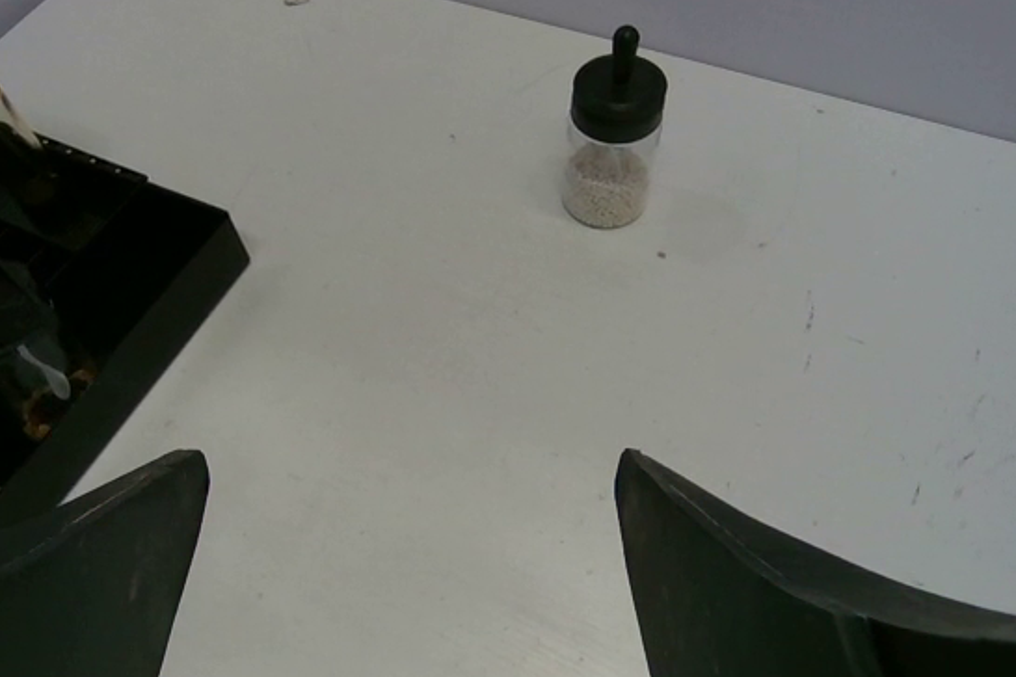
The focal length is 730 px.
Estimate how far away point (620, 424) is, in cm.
47.7
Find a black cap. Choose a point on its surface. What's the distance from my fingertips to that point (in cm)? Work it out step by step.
Where the fingertips would meet: at (408, 469), depth ~ 14.9 cm
Black cap: at (618, 90), depth ~ 47.0 cm
Forward = object depth - fingertip depth = 47.0 - 14.9 = 32.1 cm
Right of the fingertips ~ 12.2 cm
Down from the fingertips ~ -21.0 cm
Straight-line distance = sqrt(forward**2 + right**2 + down**2) = sqrt(32.1**2 + 12.2**2 + (-21.0)**2) = 40.3 cm
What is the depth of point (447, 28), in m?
0.691
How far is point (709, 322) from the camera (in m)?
0.508
